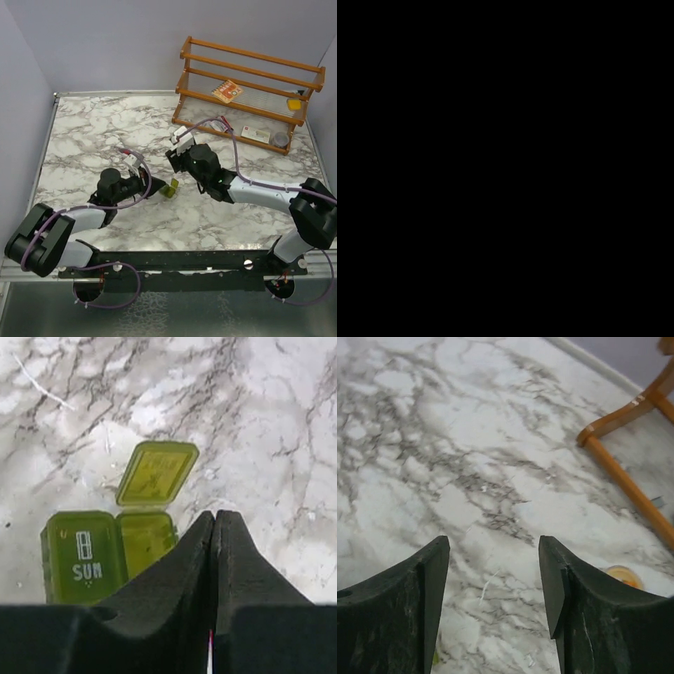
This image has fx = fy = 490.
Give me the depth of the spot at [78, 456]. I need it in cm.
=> 25.2
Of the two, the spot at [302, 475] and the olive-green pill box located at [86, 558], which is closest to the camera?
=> olive-green pill box located at [86, 558]
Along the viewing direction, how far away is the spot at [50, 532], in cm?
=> 21.0
